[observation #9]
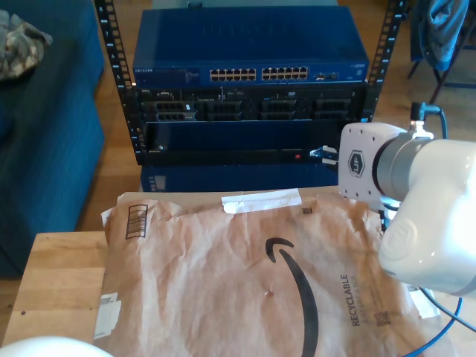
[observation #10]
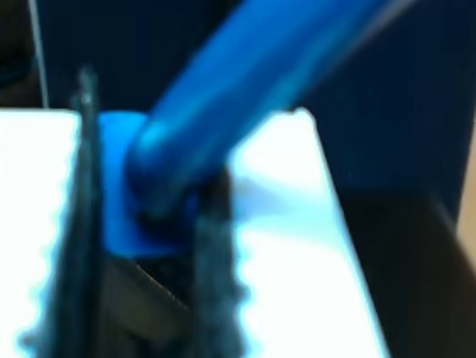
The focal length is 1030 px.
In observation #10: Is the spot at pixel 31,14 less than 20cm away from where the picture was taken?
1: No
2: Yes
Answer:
1
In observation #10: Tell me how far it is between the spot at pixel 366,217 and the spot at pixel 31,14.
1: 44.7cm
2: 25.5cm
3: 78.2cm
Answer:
2
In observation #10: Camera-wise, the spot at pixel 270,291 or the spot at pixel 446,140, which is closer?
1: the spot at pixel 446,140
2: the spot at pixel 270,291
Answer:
2
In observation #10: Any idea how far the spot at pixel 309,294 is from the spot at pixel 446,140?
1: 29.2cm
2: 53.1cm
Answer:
1
